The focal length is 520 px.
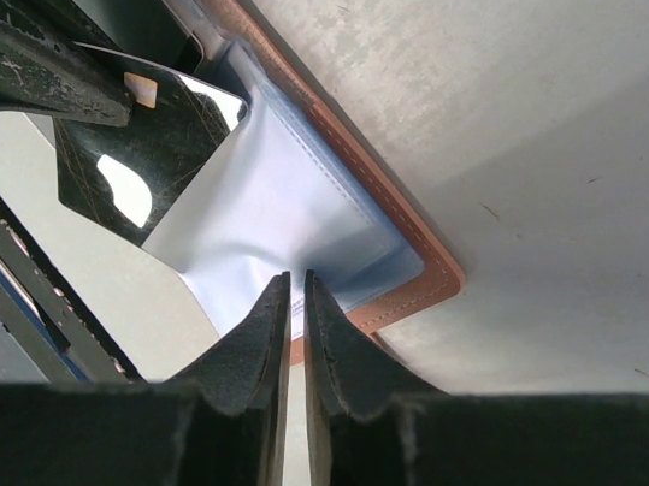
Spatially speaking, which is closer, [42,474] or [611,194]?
[42,474]

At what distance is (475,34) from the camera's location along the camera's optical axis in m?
0.098

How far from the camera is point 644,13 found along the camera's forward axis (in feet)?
0.273

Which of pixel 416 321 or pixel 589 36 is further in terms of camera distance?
pixel 416 321

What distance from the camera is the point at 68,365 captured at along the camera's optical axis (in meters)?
0.326

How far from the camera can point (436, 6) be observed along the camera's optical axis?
99mm

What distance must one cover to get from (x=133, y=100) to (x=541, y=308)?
0.114 meters

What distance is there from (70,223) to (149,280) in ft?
0.168

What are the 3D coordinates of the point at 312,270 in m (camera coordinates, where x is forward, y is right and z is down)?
(0.147, -0.004, 0.008)

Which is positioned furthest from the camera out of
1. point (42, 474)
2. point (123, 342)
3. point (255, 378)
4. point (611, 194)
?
point (123, 342)

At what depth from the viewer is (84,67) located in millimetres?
116

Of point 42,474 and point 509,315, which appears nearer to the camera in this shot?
point 42,474

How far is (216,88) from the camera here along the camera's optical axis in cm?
12.6

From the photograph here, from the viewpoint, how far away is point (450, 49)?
10.2 cm

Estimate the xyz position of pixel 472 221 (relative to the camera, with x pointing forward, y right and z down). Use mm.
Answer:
(120, 34, -5)

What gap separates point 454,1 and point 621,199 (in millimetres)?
49

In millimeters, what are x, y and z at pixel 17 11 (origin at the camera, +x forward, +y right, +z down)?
(100, -62, -47)

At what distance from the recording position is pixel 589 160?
0.328 ft

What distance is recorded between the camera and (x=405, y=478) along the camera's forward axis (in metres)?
0.032

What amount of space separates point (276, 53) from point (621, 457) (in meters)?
0.111

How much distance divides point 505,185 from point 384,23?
4.3 centimetres

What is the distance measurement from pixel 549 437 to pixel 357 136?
0.100m

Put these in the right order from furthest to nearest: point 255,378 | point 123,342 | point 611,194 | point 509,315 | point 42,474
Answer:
point 123,342 → point 509,315 → point 611,194 → point 255,378 → point 42,474
